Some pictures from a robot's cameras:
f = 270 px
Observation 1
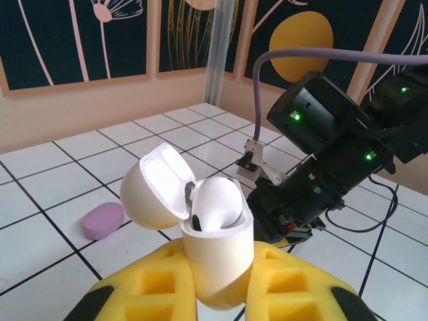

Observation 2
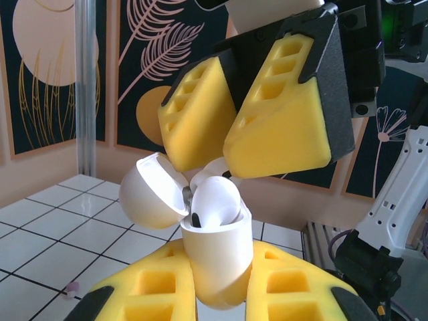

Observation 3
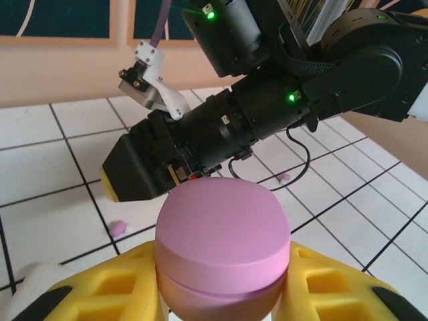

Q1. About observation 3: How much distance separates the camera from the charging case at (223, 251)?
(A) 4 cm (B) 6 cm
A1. B

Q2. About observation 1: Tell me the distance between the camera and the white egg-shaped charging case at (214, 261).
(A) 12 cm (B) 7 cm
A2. B

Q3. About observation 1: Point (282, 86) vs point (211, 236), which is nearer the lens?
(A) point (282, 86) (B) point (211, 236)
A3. B

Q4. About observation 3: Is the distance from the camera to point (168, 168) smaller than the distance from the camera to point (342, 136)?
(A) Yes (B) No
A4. A

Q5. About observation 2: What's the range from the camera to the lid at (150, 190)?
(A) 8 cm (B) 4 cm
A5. A

